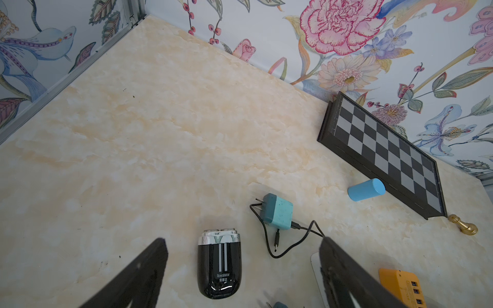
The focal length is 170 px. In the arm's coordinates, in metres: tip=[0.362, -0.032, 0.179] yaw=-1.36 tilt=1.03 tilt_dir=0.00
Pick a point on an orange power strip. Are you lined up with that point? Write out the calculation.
Orange power strip: pixel (401, 282)
Spot straight below the gripper: (207, 253)
Gap right in the image ≈ 0.314 m
Gap up in the image ≈ -0.038 m
Image right, in the arm's axes = (cos(yaw), sin(yaw)) = (cos(-1.36), sin(-1.36)) = (0.209, -0.978)
Image up, in the arm's axes = (-sin(yaw), cos(yaw)) = (0.978, 0.209)
Move = gap right * image right + gap up * image up = 0.314 * (0.209, -0.978) + (-0.038) * (0.978, 0.209) = (0.028, -0.315) m
Target = tip + move = (0.362, -0.032) + (0.028, -0.315) = (0.390, -0.347) m
Length of the move = sqrt(0.028^2 + (-0.315)^2) = 0.316 m
Lined up (within 0.02 m)? 0.316 >= 0.02, so no
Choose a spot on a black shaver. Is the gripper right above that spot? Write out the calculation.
Black shaver: pixel (219, 245)
Spot straight below the gripper: (207, 253)
Gap right in the image ≈ 0.014 m
Gap up in the image ≈ 0.008 m
Image right, in the arm's axes = (cos(yaw), sin(yaw)) = (cos(-1.36), sin(-1.36)) = (0.209, -0.978)
Image up, in the arm's axes = (-sin(yaw), cos(yaw)) = (0.978, 0.209)
Move = gap right * image right + gap up * image up = 0.014 * (0.209, -0.978) + 0.008 * (0.978, 0.209) = (0.011, -0.012) m
Target = tip + move = (0.362, -0.032) + (0.011, -0.012) = (0.373, -0.044) m
Length of the move = sqrt(0.011^2 + (-0.012)^2) = 0.016 m
Lined up (within 0.02 m)? 0.016 < 0.02, so yes
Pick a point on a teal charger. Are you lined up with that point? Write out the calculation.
Teal charger: pixel (276, 214)
Spot straight below the gripper: (207, 253)
Gap right in the image ≈ 0.099 m
Gap up in the image ≈ 0.048 m
Image right, in the arm's axes = (cos(yaw), sin(yaw)) = (cos(-1.36), sin(-1.36)) = (0.209, -0.978)
Image up, in the arm's axes = (-sin(yaw), cos(yaw)) = (0.978, 0.209)
Move = gap right * image right + gap up * image up = 0.099 * (0.209, -0.978) + 0.048 * (0.978, 0.209) = (0.068, -0.087) m
Target = tip + move = (0.362, -0.032) + (0.068, -0.087) = (0.430, -0.119) m
Length of the move = sqrt(0.068^2 + (-0.087)^2) = 0.110 m
Lined up (within 0.02 m)? 0.110 >= 0.02, so no
